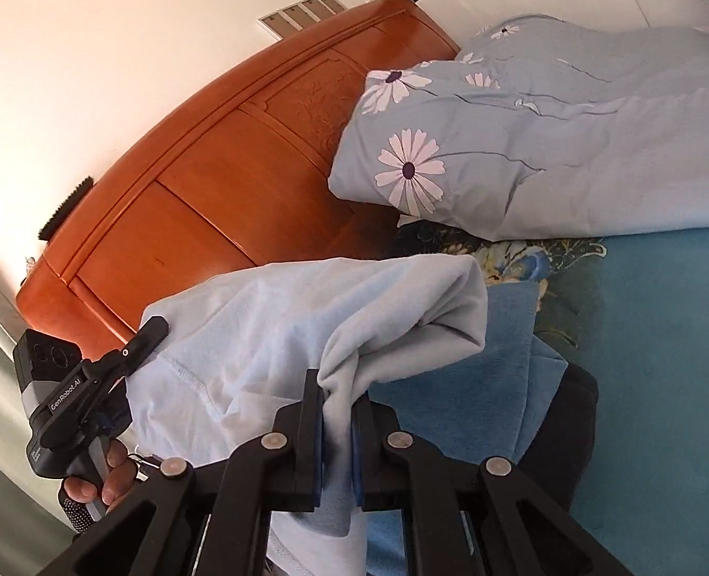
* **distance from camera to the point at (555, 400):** 6.9 in
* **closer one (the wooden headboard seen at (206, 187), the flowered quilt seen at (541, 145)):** the flowered quilt
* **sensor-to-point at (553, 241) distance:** 17.2 in
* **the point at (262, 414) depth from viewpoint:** 5.0 in
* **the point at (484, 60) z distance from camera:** 25.7 in
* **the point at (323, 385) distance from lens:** 4.2 in
